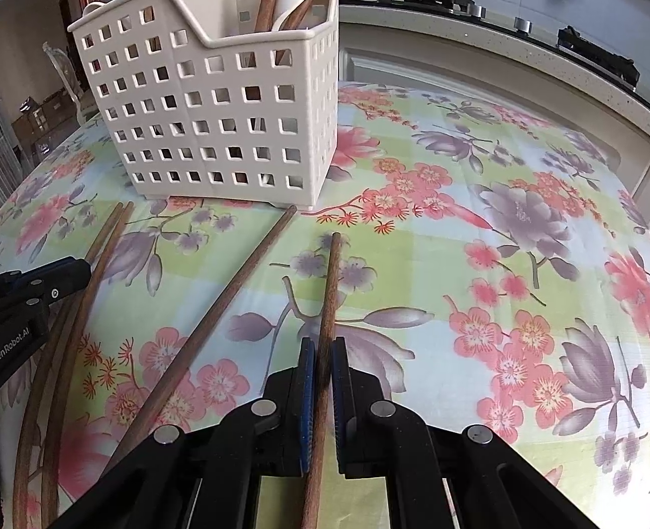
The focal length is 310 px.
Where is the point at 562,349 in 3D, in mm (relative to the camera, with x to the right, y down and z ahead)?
(127, 44, 126)

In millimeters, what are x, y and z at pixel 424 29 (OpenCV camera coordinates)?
(179, -424, 419)

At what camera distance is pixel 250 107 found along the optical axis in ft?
0.45

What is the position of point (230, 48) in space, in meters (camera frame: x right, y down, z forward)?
(-0.043, -0.099, 0.112)

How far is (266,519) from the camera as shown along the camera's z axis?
8.7cm

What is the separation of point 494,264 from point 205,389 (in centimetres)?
16.7

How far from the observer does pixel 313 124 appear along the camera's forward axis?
14.4 cm

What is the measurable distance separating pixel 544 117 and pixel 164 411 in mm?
641

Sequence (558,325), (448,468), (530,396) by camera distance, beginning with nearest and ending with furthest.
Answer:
1. (448,468)
2. (530,396)
3. (558,325)

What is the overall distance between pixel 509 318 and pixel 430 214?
82 millimetres

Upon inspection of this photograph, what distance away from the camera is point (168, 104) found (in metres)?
0.14

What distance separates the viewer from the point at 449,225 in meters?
0.18

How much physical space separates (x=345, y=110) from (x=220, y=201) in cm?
17.3

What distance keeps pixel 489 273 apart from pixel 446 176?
0.09m

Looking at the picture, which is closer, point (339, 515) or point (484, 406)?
point (339, 515)

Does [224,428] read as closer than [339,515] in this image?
Yes

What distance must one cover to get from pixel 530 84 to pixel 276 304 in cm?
55.4

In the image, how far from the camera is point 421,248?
0.17 m

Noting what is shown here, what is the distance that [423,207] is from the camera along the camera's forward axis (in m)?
0.19

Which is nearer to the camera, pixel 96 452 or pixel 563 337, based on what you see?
pixel 96 452

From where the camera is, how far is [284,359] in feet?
0.43

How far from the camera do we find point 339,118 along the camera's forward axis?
0.28m

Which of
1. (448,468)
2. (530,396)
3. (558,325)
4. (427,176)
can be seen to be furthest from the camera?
(427,176)
